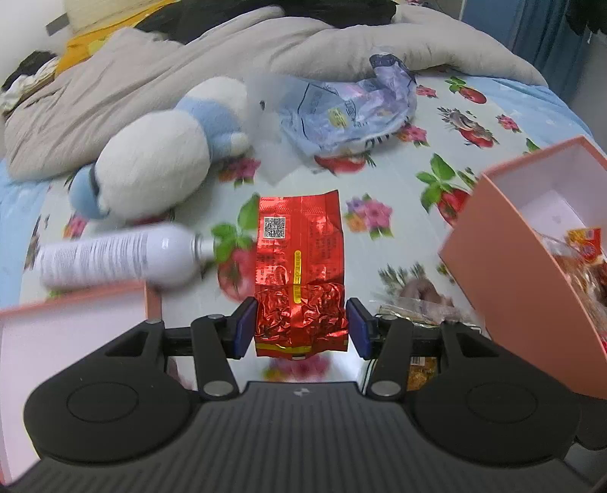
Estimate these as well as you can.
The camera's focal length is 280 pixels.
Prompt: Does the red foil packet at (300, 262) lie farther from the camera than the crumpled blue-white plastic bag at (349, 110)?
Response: No

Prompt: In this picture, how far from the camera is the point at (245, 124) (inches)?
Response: 12.4

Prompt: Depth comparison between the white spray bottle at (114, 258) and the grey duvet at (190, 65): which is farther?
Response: grey duvet

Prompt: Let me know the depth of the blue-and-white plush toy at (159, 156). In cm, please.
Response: 23.6

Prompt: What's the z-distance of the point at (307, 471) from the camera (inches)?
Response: 1.4

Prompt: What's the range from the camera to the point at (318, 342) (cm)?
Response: 14.4

